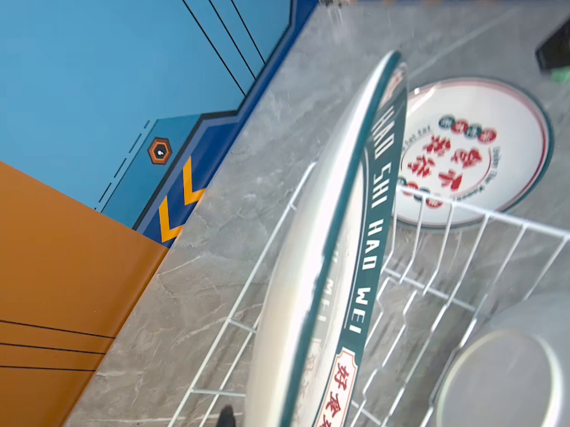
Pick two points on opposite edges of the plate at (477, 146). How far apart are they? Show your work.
Physical span ≈ 16.1 cm
Edge pixels: (470, 203), (486, 78)
Span in pixels = √((486 - 470)² + (203 - 78)²) = 126 px
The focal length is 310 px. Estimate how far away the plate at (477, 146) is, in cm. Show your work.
Depth = focal length × physical span / span in pixels = 310 × 16.1 / 126 = 39.6 cm
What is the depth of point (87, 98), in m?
0.425
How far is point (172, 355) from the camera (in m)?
0.518
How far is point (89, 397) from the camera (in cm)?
58.1
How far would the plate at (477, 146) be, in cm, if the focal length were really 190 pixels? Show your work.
Depth = focal length × physical span / span in pixels = 190 × 16.1 / 126 = 24.3 cm
